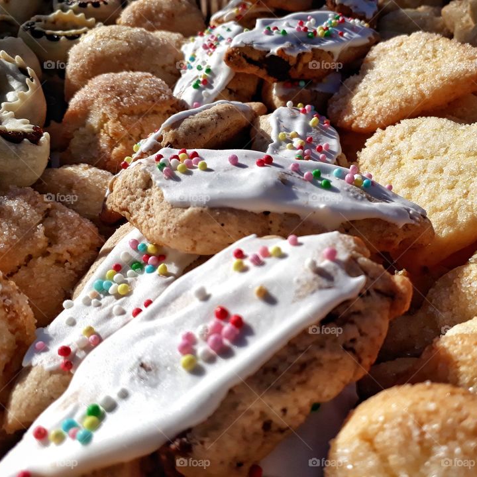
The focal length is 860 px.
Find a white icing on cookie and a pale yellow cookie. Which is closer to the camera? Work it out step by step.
White icing on cookie: pixel (275, 187), depth ≈ 18.3 cm
Pale yellow cookie: pixel (468, 173), depth ≈ 20.8 cm
Comparison: 18.3 < 20.8
Closer to the camera: white icing on cookie
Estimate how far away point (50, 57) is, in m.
0.270
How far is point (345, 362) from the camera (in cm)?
15.9
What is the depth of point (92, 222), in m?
0.215
